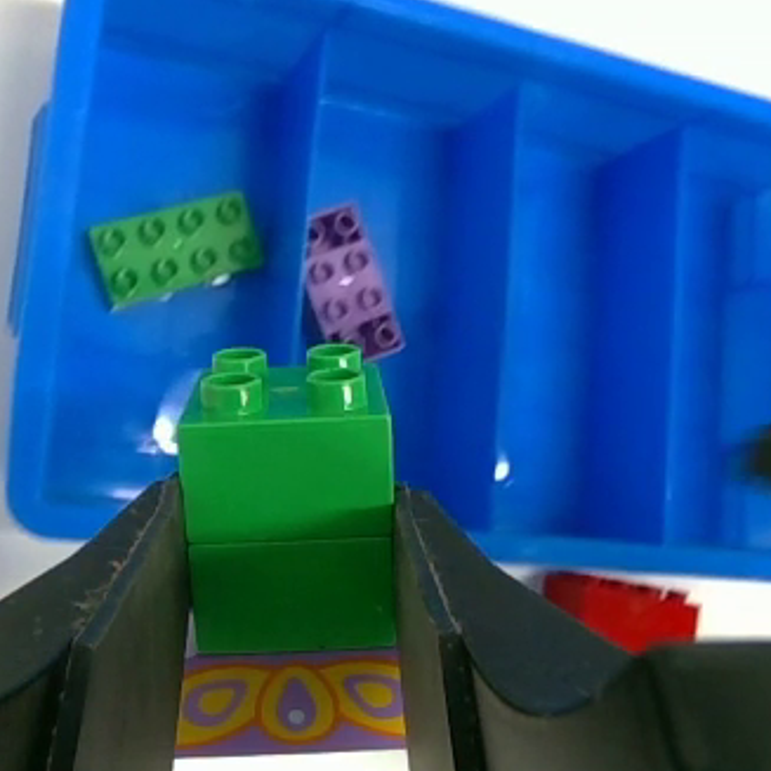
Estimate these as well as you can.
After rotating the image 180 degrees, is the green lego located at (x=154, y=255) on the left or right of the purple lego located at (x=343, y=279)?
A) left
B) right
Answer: B)
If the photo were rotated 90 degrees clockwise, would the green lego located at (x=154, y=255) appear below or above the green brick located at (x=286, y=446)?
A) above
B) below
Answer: A)
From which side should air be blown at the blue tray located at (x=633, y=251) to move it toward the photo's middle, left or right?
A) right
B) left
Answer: A)
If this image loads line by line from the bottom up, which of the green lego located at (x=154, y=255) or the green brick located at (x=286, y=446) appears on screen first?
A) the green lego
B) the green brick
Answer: B)
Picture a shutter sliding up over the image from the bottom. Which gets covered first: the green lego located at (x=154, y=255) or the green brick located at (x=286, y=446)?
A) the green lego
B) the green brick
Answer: B)
